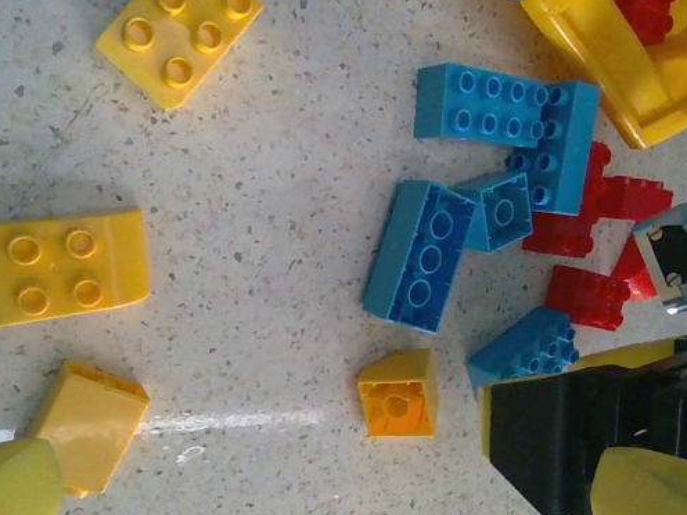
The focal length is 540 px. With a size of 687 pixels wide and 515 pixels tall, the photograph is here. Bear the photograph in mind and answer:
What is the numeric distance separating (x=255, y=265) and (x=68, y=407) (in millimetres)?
88

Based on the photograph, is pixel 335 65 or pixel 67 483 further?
pixel 335 65

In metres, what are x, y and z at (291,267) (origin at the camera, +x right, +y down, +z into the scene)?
(-0.023, 0.005, 0.232)

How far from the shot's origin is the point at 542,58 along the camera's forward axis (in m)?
0.294

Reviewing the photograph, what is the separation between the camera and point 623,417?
0.669 ft

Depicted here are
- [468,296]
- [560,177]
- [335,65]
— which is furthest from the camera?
[468,296]

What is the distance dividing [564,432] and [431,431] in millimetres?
59

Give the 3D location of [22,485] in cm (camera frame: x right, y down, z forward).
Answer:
(-5.0, 3.6, 8.0)

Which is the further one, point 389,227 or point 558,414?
point 389,227

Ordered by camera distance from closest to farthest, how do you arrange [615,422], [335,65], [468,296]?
[615,422] < [335,65] < [468,296]

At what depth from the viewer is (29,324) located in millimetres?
181

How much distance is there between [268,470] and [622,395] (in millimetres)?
151

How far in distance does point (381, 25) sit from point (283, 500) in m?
0.220

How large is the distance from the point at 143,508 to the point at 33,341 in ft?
0.275

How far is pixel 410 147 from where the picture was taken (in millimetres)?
256

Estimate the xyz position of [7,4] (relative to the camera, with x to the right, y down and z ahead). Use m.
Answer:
(-0.105, -0.079, 0.165)

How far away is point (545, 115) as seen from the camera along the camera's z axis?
0.898 ft

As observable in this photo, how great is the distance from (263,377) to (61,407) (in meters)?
0.083

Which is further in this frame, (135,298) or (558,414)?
(558,414)

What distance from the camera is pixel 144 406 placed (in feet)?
0.627

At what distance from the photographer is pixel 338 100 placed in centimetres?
23.2

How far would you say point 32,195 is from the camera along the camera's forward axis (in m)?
0.176

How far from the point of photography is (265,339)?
0.231 meters
